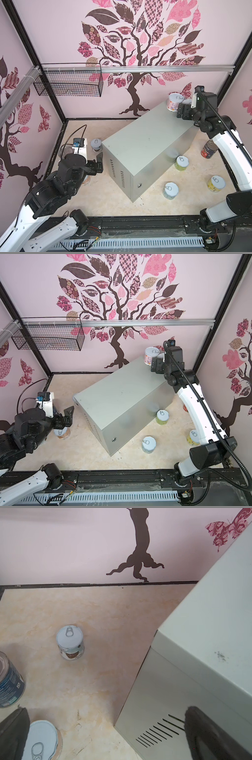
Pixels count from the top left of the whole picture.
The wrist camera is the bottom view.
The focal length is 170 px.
<question>Q: lateral offset of the short can at [41, 744] from the end effector's fingertips.
(A) 117mm to the right (B) 117mm to the left</question>
<answer>(B) 117mm to the left</answer>
<question>How much more forward travel do the fingers need to be level with the short can at [41, 744]?
(A) 122mm (B) 41mm (C) 24mm (D) 71mm</question>
<answer>(A) 122mm</answer>
<question>Is the short can at [41, 744] higher or lower than the gripper's aim point in the wrist camera, and by what distance?
(A) 241mm down (B) 241mm up</question>
<answer>(A) 241mm down</answer>
